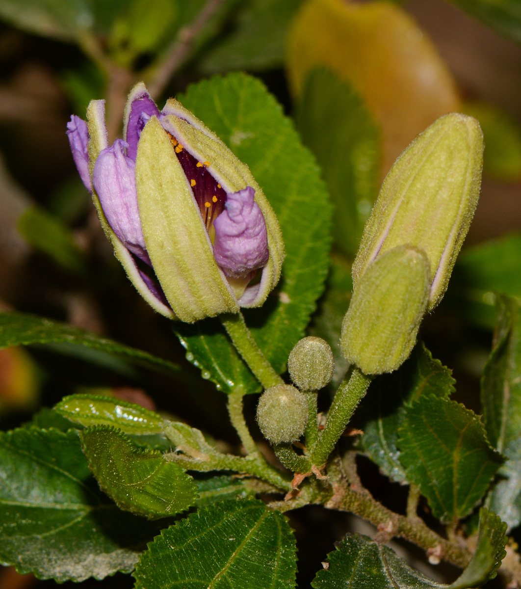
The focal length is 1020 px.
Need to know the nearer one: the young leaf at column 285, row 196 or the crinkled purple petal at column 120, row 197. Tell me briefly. I'd say the crinkled purple petal.
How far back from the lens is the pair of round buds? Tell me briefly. 7 centimeters or so.
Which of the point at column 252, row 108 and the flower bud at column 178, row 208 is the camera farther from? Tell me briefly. Looks like the point at column 252, row 108.
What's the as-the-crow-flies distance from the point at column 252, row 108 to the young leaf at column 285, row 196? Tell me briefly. I get 1 centimeter.
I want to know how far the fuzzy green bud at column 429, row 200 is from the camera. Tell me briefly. Approximately 7 centimeters.
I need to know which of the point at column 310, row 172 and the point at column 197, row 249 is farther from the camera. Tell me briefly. The point at column 310, row 172, by depth.
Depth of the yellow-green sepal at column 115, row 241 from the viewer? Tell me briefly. The depth is 7 centimeters.
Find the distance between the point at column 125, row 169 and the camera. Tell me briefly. Around 7 centimeters.
